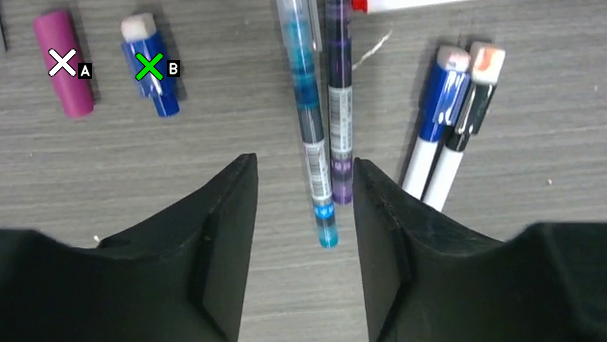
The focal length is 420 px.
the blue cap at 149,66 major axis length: 0.04 meters
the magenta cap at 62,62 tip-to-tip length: 0.04 meters
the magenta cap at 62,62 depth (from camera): 0.16 meters
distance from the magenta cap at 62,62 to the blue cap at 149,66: 0.03 meters
